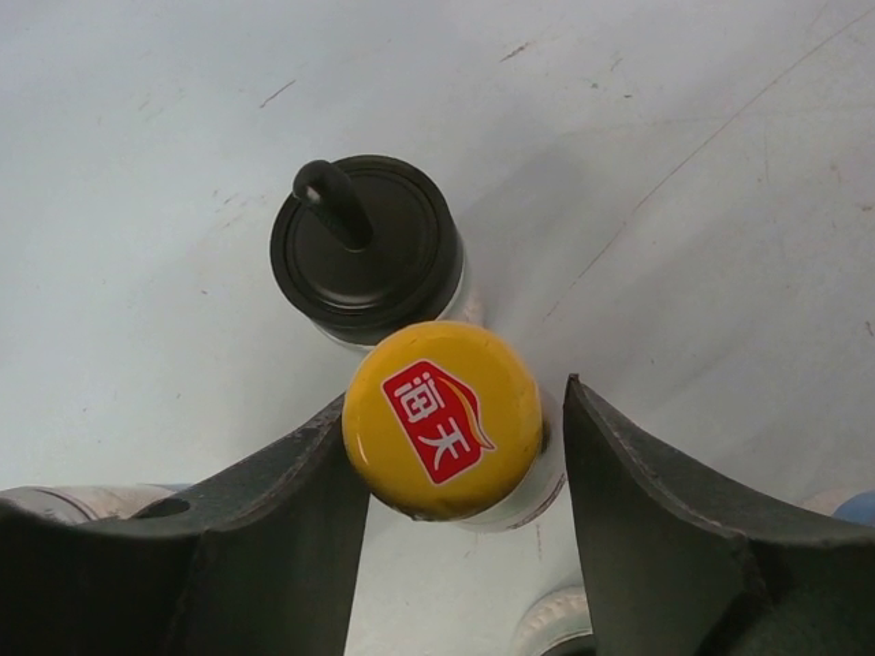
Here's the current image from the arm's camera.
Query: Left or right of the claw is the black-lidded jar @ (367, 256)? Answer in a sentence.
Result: To center on the black-lidded jar @ (367, 256), the arm must translate left.
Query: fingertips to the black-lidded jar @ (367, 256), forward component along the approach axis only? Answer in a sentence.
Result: The remaining forward travel before the fingers are even with the black-lidded jar @ (367, 256) is 55 mm.
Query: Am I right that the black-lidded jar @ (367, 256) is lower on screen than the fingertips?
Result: No.
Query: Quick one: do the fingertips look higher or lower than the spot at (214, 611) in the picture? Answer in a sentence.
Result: The fingertips are higher in the picture.
